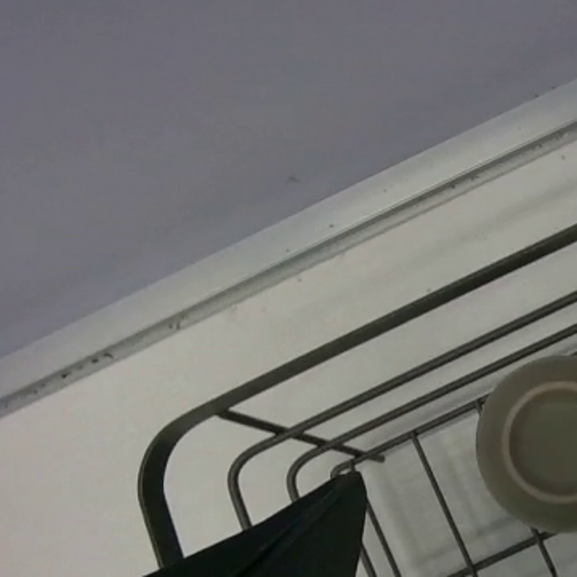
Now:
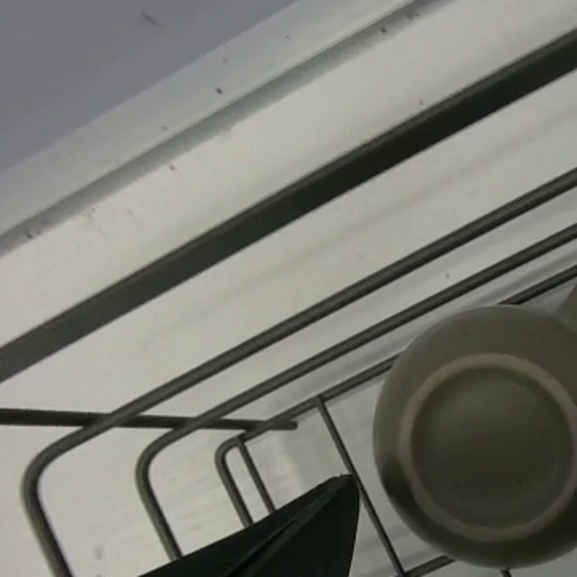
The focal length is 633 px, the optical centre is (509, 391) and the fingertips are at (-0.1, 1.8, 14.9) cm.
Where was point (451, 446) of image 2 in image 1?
[534, 443]
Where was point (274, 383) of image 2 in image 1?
[372, 425]
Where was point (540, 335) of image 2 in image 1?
out of view
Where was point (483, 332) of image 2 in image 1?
[556, 369]
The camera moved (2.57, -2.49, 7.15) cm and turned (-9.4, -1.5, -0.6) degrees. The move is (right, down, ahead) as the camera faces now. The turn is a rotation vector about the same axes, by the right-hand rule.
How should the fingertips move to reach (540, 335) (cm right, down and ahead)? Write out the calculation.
Same point in image 1: out of view, so can't triangulate
Depth by eye: about 13.3 cm
Right of the camera = (x - centre x) * depth / focal length = (540 - 509) * 13.3 / 633 = 0.7 cm
Down from the camera = (y - centre y) * depth / focal length = (335 - 391) * 13.3 / 633 = -1.2 cm
From the fingertips = (right, down, depth) - fingertips = (0.7, -1.2, 13.3) - (-0.1, 1.8, 14.9) = (0.8, -3.0, -1.6) cm
Between the fingers? no
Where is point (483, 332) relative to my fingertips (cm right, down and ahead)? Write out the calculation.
Same point in image 1: (556, 369)
Lens distortion: small
Without the rotation = (556, 369) rotated by (9.4, 1.5, 0.6) degrees = (575, 264)
Disparity in x = 575 - 483 = 92 px
Pixels from centre = 575 - 509 = 66 px
Depth = (focal length * move right - pixels from centre * move ahead) / disparity = (633 * 2.57 - 66 * 7.15) / 92 = (1626.81 - 471.9) / 92 = 1154.91 / 92 = 12.6 cm
Right of the camera = (x - centre x) * depth / focal length = (483 - 509) * 12.6 / 633 = -0.5 cm
Down from the camera = (y - centre y) * depth / focal length = (332 - 391) * 12.6 / 633 = -1.2 cm
From the fingertips = (right, down, depth) - fingertips = (-0.5, -1.2, 12.6) - (-0.1, 1.8, 14.9) = (-0.4, -3.0, -2.3) cm
Between the fingers? no
